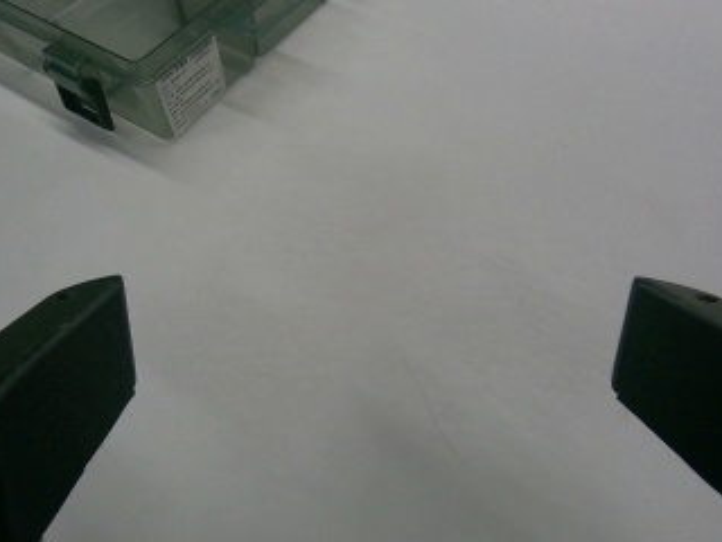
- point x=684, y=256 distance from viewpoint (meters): 0.19
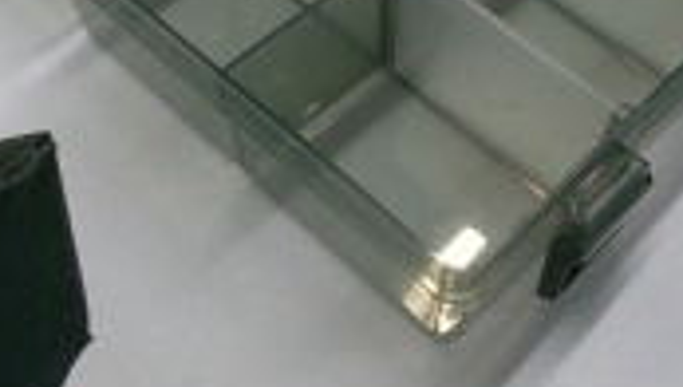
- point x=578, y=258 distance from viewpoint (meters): 0.17
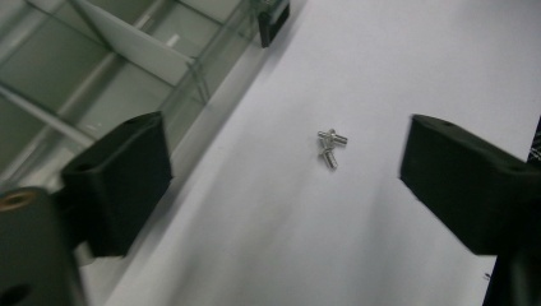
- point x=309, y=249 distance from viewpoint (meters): 0.14
